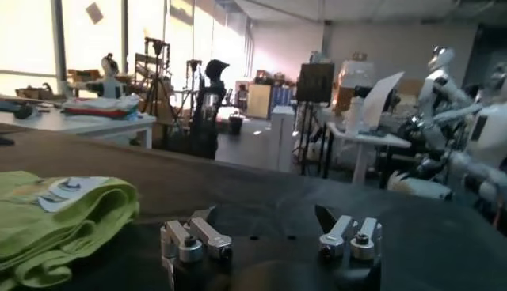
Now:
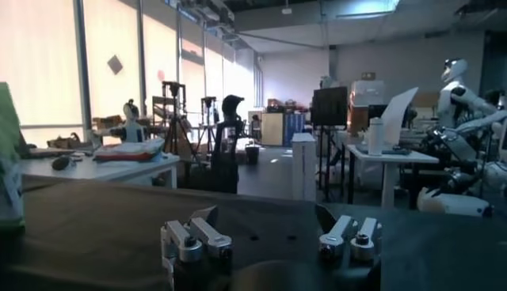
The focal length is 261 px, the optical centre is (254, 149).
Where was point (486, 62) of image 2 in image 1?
[473, 56]
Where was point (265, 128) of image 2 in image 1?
[252, 99]
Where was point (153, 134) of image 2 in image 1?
[134, 94]
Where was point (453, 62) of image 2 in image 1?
[441, 52]
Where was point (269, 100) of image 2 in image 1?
[258, 71]
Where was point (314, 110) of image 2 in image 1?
[300, 84]
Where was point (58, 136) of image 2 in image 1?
[28, 85]
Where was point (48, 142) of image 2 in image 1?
[17, 91]
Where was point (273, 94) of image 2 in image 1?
[263, 65]
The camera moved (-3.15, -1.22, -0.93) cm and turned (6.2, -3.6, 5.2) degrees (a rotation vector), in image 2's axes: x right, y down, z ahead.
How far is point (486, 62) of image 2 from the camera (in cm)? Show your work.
Same point in image 1: (473, 56)
Lens distortion: small
With the camera's turn undone = (473, 56) rotated by (-6.2, 3.6, -5.2) degrees = (485, 62)
Disparity in x = 485 - 486 = -1 px, too small to triangulate
Estimated depth: about 694.5 cm
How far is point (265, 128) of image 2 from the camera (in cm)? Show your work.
Same point in image 1: (252, 99)
Lens distortion: small
With the camera's turn undone = (252, 99) rotated by (-6.2, 3.6, -5.2) degrees = (265, 127)
Disparity in y = 127 - 128 = -1 px, too small to triangulate
Estimated depth: about 814.9 cm
